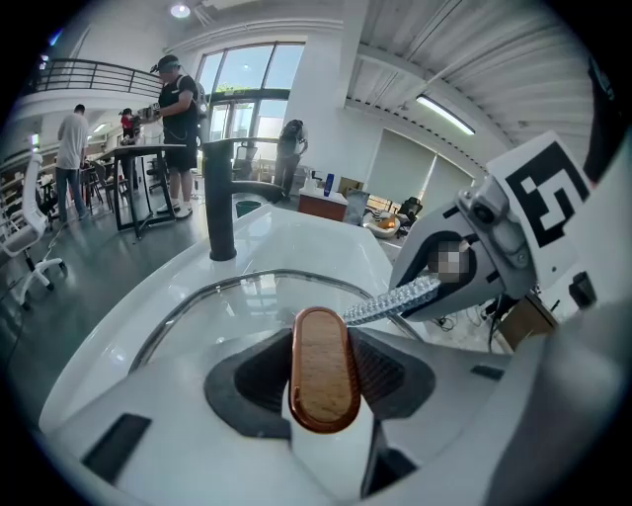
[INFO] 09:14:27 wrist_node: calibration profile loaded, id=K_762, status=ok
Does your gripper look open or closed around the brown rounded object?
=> Closed on the object
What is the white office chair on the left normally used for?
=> Sitting on
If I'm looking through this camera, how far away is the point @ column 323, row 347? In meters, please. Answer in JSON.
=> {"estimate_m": 0.085}
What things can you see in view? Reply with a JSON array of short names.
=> ["people", "office chair", "table", "black faucet", "sink", "windows", "ceiling light", "railing", "black and white marker", "brown rounded object", "clear ridged object", "robot gripper"]
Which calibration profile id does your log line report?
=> The log line reports the calibration profile id K_762.
